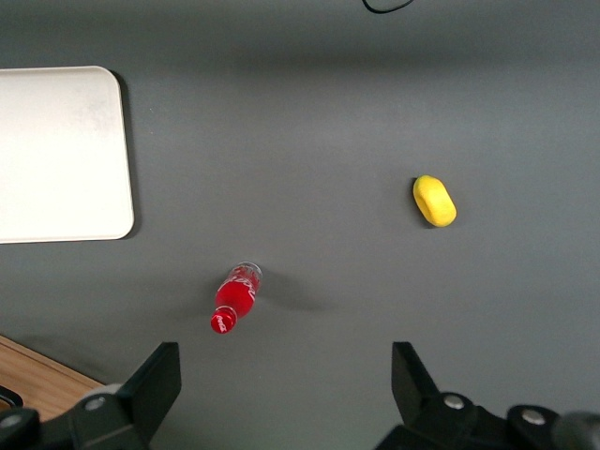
how far apart point [412, 115] and the cabinet @ [37, 376]
No need to be exact. roughly 74 cm
how far apart point [114, 291] and point [268, 32]
No need to be exact. roughly 49 cm
how far apart point [321, 29] and point [148, 406]
No need to be exact. roughly 57 cm
how far apart point [99, 367] and point [277, 314]
No need to be exact. roughly 33 cm
What margin of depth does point [99, 367] have over point [148, 406]? No need to be exact. roughly 52 cm
Say the depth of point [412, 115]. No need to be exact. roughly 57 cm
